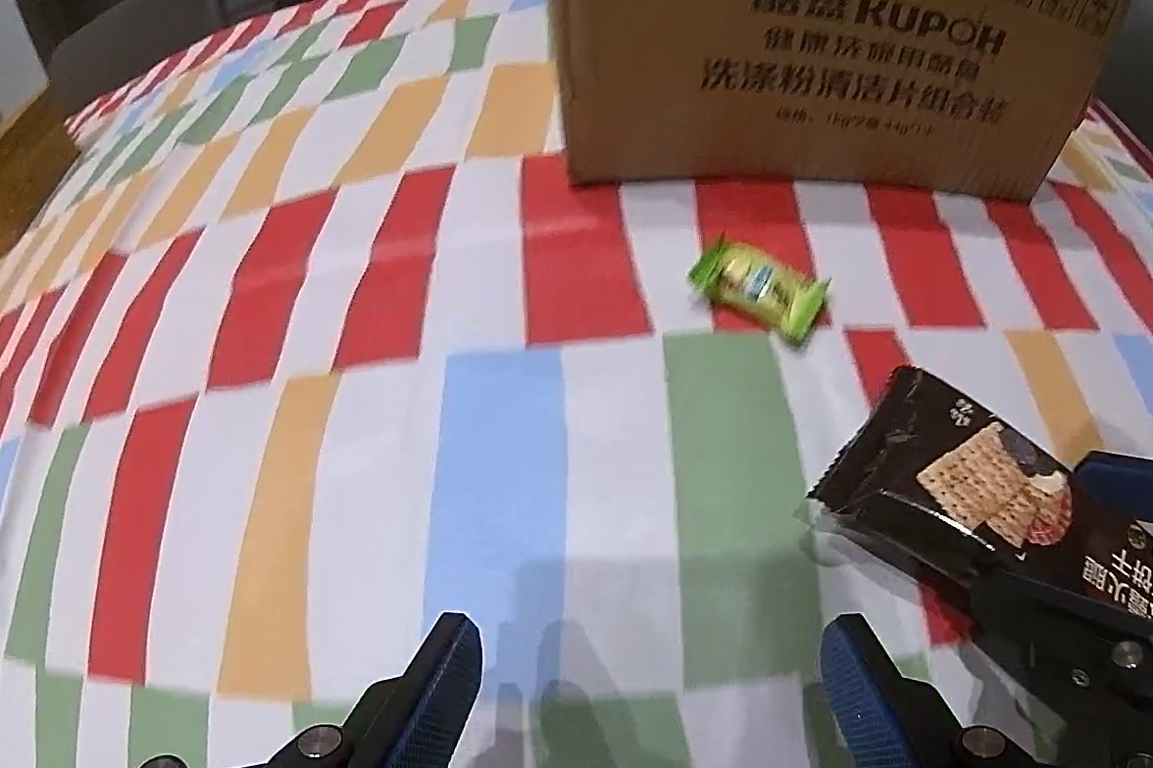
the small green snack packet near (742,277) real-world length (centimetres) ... 4.3
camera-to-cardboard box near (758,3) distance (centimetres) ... 15.8
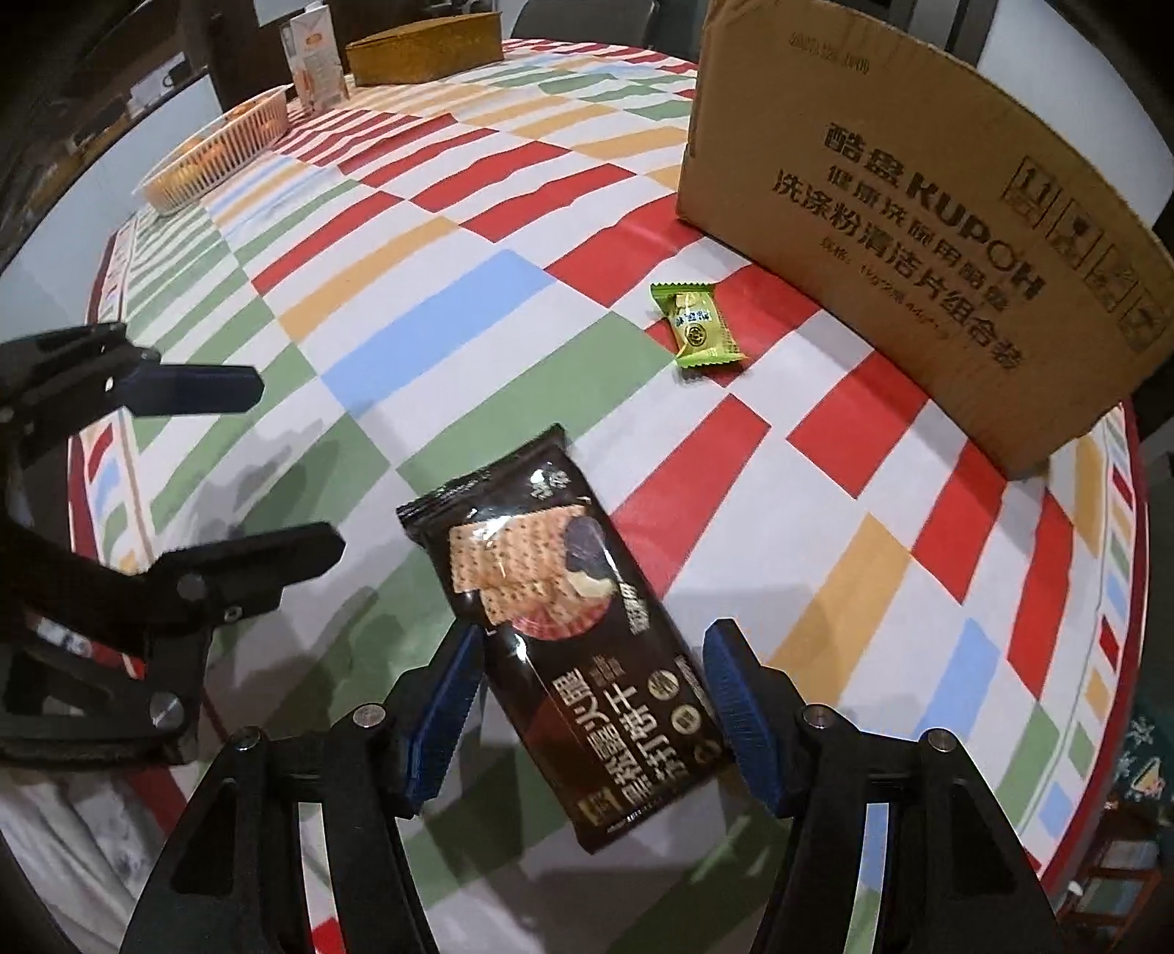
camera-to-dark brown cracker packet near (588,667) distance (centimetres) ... 11.6
